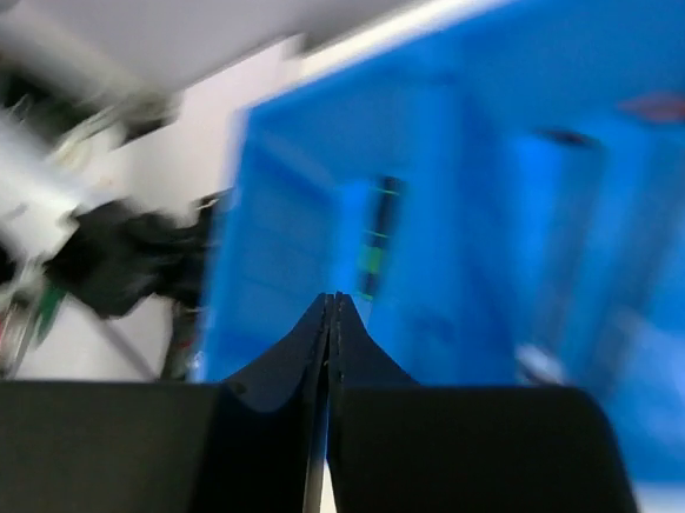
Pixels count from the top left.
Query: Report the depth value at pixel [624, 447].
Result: Pixel [624, 447] appears at a camera distance of 23 cm.
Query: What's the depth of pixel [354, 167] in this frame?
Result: Along the camera's viewing axis, pixel [354, 167] is 38 cm out.
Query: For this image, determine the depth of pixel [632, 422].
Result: Pixel [632, 422] lies at roughly 23 cm from the camera.
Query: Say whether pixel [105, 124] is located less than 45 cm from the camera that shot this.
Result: nope
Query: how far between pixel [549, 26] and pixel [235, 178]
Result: Pixel [235, 178] lies at a distance from pixel [549, 26] of about 21 cm.
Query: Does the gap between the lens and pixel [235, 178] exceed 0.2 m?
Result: yep
